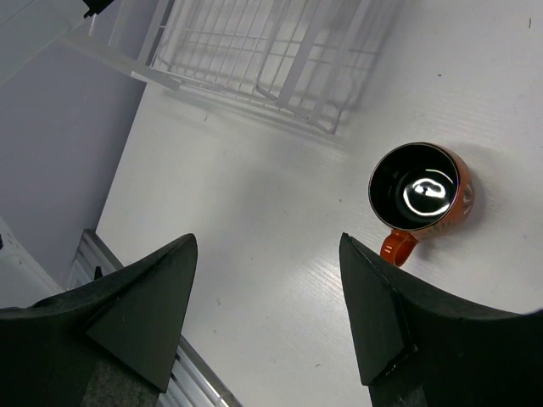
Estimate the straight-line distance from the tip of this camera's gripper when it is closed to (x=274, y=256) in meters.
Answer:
0.267

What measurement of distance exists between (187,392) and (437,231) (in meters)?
0.405

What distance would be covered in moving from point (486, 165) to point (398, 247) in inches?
4.31

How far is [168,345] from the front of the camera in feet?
0.369

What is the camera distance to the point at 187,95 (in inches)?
22.47

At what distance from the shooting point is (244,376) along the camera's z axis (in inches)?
16.24

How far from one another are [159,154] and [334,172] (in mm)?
357

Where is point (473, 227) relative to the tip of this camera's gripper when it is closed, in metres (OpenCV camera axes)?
(0.176, 0.004, 0.138)

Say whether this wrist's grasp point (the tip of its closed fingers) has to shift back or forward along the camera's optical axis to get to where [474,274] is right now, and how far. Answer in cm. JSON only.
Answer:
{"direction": "forward", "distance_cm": 13.3}

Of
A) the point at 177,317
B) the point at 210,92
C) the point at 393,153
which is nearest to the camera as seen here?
the point at 177,317

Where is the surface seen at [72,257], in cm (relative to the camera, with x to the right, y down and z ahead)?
(-45.6, 12.4, 73.1)

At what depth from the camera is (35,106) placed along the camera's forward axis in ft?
1.897

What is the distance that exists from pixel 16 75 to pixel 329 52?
0.517 metres

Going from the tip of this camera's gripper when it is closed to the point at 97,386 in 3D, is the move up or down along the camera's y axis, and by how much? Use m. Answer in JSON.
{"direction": "down", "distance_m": 0.022}

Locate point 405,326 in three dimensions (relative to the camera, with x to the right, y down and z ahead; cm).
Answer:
(2.7, 2.7, 7.1)

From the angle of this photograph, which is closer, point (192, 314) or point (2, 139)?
point (192, 314)

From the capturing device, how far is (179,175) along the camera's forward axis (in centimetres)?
55.1

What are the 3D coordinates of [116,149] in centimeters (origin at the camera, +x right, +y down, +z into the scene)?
(-34.5, -11.1, 70.6)

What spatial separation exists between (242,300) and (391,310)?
375mm

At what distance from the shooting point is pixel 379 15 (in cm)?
37.2

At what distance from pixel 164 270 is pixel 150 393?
0.119 feet

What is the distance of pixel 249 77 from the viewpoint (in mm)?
487

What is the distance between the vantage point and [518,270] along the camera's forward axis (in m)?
0.264

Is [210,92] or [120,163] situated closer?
[210,92]

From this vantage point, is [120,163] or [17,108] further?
[120,163]

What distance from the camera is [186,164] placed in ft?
1.786

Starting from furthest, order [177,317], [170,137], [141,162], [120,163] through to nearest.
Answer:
[120,163]
[141,162]
[170,137]
[177,317]
